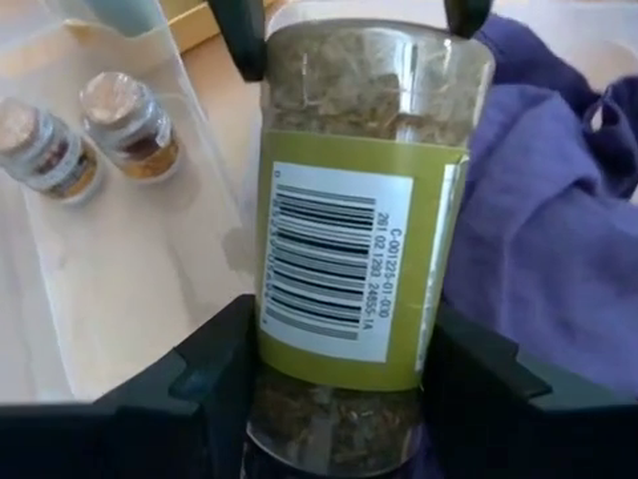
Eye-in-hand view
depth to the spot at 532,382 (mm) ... 64
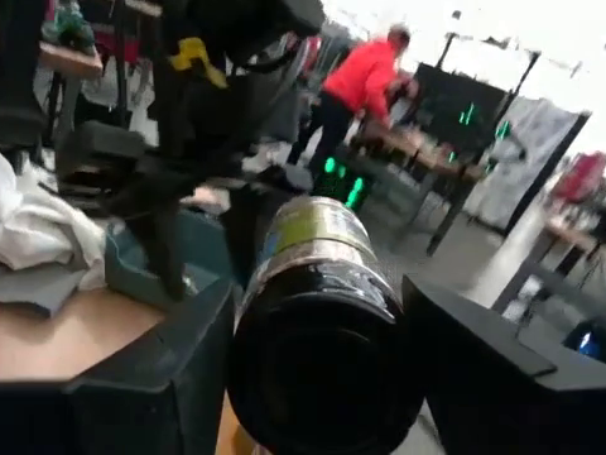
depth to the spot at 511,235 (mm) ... 4798
